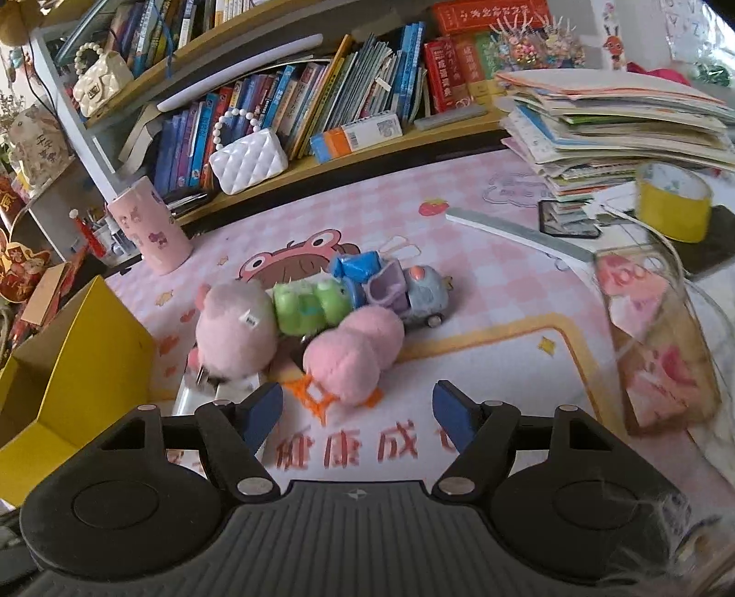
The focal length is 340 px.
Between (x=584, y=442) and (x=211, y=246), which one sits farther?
(x=211, y=246)

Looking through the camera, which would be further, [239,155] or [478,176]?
[239,155]

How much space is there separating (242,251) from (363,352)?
0.34 meters

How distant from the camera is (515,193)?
0.36 metres

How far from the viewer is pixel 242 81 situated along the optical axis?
48.4cm

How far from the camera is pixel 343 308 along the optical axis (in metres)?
0.27

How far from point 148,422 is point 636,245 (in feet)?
1.15

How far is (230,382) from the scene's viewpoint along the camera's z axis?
26.7 centimetres

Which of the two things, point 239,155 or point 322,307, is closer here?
point 322,307

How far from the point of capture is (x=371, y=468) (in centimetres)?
20.0

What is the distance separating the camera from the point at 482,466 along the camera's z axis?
2.45 inches

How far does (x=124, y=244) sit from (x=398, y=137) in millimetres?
693

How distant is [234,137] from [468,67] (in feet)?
1.46

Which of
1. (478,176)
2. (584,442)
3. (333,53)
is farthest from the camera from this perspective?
(333,53)

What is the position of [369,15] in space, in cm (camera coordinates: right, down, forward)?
(2.4, -51.1, 44.5)

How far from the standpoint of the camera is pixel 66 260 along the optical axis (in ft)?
2.41

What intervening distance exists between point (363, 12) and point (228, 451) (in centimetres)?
66.5

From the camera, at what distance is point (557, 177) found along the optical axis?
0.31 m

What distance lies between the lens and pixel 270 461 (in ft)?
0.74

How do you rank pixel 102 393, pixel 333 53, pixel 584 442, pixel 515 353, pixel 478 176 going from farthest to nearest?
pixel 333 53 → pixel 478 176 → pixel 102 393 → pixel 515 353 → pixel 584 442

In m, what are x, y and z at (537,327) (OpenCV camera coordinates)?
(0.135, 0.016, 0.230)

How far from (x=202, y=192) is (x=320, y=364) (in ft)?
1.80

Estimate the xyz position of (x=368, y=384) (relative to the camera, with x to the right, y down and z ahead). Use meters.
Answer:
(0.008, 0.050, 0.212)
